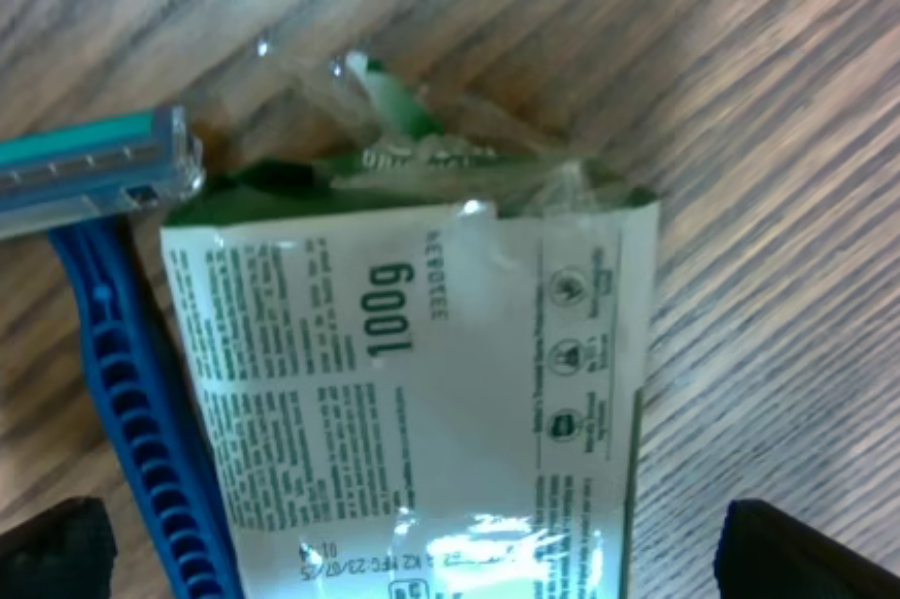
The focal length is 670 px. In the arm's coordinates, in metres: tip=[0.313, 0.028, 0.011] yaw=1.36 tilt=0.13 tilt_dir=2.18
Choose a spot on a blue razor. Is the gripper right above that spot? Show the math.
Blue razor: pixel (50, 182)
Where the gripper would land: (403, 538)
Error right in the image ≈ -0.042 m
Error up in the image ≈ 0.050 m
Image right, in the arm's axes = (cos(yaw), sin(yaw)) = (cos(1.36), sin(1.36)) = (0.209, 0.978)
Image up, in the arm's axes = (-sin(yaw), cos(yaw)) = (-0.978, 0.209)
Move = error right * image right + error up * image up = -0.042 * (0.209, 0.978) + 0.050 * (-0.978, 0.209) = (-0.058, -0.031) m
Target = tip + move = (0.313, 0.028) + (-0.058, -0.031) = (0.255, -0.003) m
Length of the move = sqrt((-0.058)^2 + (-0.031)^2) = 0.066 m
Lined up (within 0.02 m)? 0.066 >= 0.02, so no
